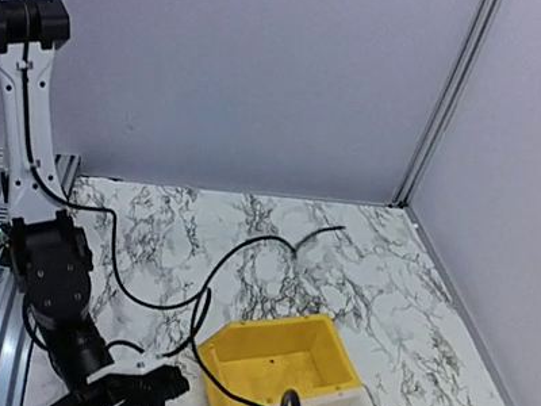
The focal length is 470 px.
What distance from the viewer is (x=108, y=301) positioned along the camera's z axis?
2.114ft

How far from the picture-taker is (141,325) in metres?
0.62

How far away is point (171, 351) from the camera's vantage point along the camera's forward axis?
23.86 inches

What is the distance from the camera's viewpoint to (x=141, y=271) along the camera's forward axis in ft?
2.32

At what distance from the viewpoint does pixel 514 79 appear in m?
0.74

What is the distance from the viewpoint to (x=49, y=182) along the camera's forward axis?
42.5 cm

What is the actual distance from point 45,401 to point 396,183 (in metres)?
0.86

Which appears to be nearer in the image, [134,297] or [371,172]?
[134,297]

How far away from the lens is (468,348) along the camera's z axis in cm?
72.5

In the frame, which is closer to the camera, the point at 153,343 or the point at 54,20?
the point at 54,20

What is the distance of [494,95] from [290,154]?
433mm

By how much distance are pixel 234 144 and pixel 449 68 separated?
0.48 meters

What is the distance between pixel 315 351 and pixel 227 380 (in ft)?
0.43

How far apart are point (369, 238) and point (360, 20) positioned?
0.42 meters

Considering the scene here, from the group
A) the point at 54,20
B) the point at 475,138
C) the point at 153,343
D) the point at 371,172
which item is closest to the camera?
the point at 54,20

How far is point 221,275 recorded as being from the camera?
0.74 m

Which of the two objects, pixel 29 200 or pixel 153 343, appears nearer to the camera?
pixel 29 200

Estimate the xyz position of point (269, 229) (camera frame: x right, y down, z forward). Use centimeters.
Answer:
(-0.1, 4.9, 86.1)

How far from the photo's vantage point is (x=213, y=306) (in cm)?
68.5

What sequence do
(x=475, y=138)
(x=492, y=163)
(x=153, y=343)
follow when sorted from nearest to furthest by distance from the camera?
1. (x=153, y=343)
2. (x=492, y=163)
3. (x=475, y=138)

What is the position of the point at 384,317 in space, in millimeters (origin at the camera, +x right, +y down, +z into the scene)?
(189, 191, 746)

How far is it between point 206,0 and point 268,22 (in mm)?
119

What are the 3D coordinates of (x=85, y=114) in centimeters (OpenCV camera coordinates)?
(-35.8, -17.1, 84.7)
